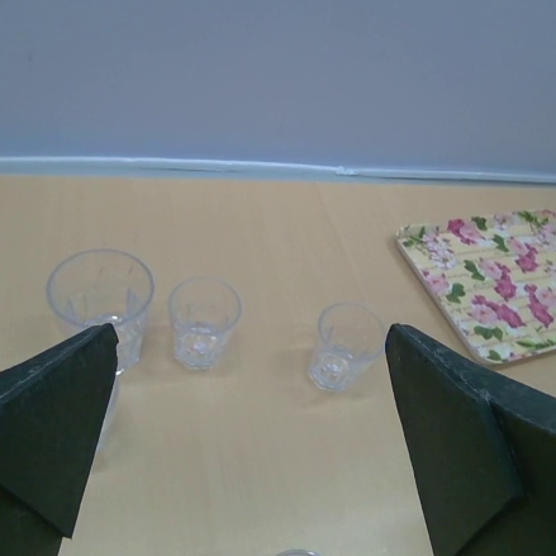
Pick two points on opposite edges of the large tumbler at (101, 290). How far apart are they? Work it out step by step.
True size: about 9.2 cm
Edges: (69, 258), (144, 331)
Apparent size = sqrt((144 - 69)^2 + (331 - 258)^2) = 105 px
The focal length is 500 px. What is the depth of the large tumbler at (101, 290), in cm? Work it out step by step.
Depth = focal length * true size / apparent size = 500 * 9.2 / 105 = 43.8 cm
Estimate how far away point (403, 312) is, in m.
0.567
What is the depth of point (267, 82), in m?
0.617
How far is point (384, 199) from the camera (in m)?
0.705
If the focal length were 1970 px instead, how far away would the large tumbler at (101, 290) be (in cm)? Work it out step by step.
Depth = focal length * true size / apparent size = 1970 * 9.2 / 105 = 172.6 cm
